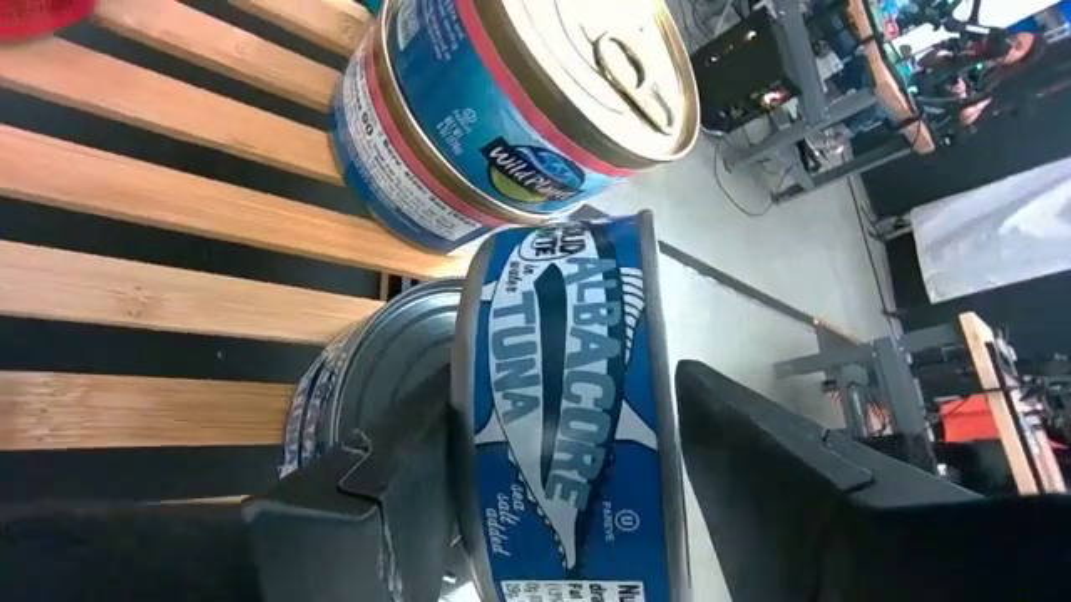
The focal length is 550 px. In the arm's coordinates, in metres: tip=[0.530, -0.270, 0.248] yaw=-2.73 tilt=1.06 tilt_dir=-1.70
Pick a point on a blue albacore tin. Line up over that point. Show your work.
Blue albacore tin: at (561, 402)
Going straight down, the gripper lands at: (394, 450)
Gap right in the image ≈ -0.018 m, after correcting for the viewing angle (in raw pixels, the point is right of the landing spot)
Gap up in the image ≈ -0.009 m, after correcting for the viewing angle (in raw pixels, the point is above the landing spot)
Image right, in the arm's axes = (cos(yaw), sin(yaw)) = (cos(-2.73), sin(-2.73)) = (-0.916, -0.400)
Image up, in the arm's axes = (-sin(yaw), cos(yaw)) = (0.400, -0.916)
Move = gap right · image right + gap up · image up = -0.018 · (-0.916, -0.400) + (-0.009) · (0.400, -0.916) = (0.013, 0.015) m
Goal = tip + move = (0.530, -0.270) + (0.013, 0.015) = (0.543, -0.255) m
Distance to move = √(0.013² + 0.015²) = 0.01985 m
Lined up already (within 0.02 m)? 0.01985 < 0.02, so yes
